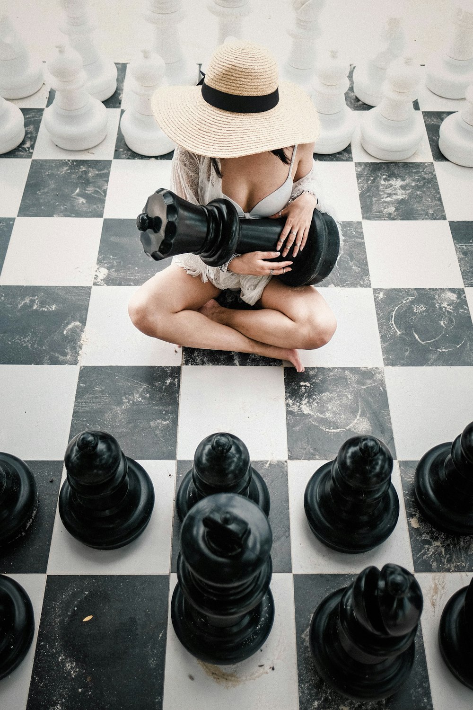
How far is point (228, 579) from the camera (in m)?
1.108
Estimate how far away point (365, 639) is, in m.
1.213
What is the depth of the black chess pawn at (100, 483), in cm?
145.4
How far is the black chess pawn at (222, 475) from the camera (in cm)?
128.8
